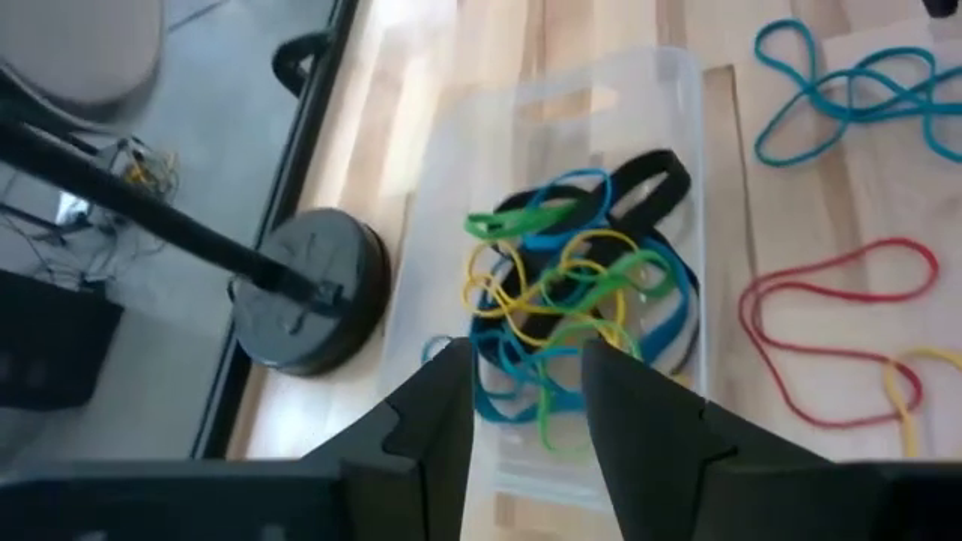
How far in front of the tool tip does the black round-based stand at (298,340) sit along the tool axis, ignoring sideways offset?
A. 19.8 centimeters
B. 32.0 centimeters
A
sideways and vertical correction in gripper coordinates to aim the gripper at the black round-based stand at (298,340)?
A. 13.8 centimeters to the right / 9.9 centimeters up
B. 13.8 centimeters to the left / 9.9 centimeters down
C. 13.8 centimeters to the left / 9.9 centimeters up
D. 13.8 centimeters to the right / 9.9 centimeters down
B
